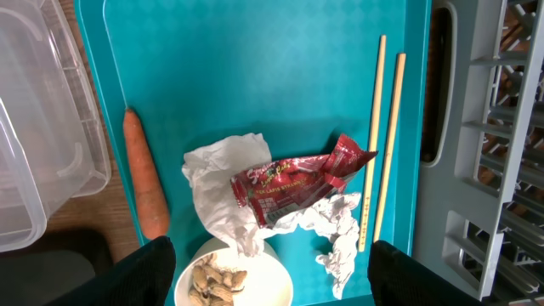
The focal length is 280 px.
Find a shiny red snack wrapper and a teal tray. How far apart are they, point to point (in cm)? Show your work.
Shiny red snack wrapper: at (280, 187), depth: about 25.8 cm
Teal tray: at (225, 68), depth: about 25.4 cm
Gap in the image plane: about 12.1 cm
Depth gap = 25.8 - 25.4 = 0.4 cm
Distance = sqrt(gap in the image plane^2 + depth gap^2) = sqrt(12.1^2 + 0.4^2) = 12.1 cm
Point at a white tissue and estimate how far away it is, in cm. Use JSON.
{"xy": [240, 152], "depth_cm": 26.7}
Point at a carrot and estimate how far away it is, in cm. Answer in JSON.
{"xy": [154, 217], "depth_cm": 26.2}
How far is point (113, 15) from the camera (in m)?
0.232
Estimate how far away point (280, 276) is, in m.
0.295
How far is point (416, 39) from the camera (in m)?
0.254
